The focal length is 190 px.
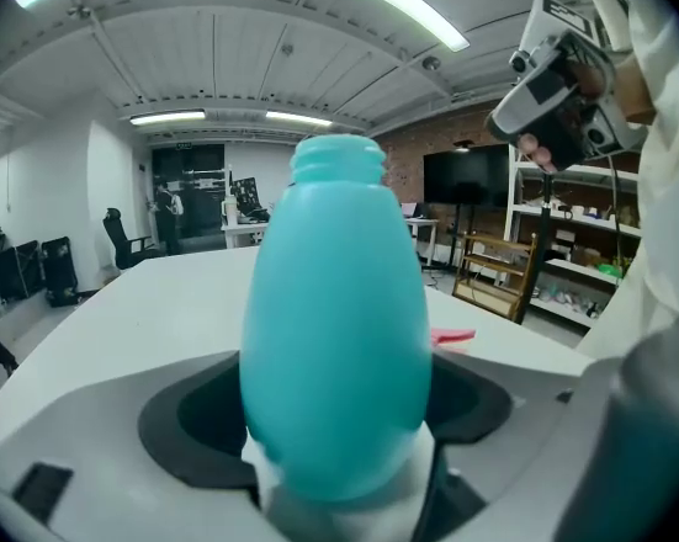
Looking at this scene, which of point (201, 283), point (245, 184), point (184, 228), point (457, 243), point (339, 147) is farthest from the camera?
point (184, 228)

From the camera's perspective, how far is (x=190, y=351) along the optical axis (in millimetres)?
134

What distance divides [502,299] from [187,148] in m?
6.20

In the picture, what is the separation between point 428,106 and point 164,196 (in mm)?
5631

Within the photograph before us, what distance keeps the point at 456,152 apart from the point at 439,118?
0.94m

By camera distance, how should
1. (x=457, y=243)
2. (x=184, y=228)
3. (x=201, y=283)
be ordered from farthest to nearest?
(x=184, y=228) > (x=457, y=243) > (x=201, y=283)

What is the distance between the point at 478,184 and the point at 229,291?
8.830 feet

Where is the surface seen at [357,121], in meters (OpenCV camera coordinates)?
(0.440, -3.281, 3.381)

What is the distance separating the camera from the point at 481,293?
1.69 meters

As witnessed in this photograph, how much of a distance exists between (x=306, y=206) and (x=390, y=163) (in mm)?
4125

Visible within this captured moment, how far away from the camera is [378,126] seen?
10.749 feet

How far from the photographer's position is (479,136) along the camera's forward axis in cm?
186.0

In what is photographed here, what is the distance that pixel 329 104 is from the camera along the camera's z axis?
2.75 m

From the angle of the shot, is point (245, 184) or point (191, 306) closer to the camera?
point (191, 306)

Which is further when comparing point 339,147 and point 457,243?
point 457,243

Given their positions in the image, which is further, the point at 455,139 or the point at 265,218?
the point at 455,139

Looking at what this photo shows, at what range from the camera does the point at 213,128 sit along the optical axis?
9.024 feet

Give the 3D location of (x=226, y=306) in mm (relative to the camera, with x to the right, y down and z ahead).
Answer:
(-148, 48, 220)

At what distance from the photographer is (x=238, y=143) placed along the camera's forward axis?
3614mm

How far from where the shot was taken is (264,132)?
3547mm

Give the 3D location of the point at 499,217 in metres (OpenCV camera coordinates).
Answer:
(2.089, -0.667, 1.951)

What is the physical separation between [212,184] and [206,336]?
4974 mm

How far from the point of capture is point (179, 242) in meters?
3.46
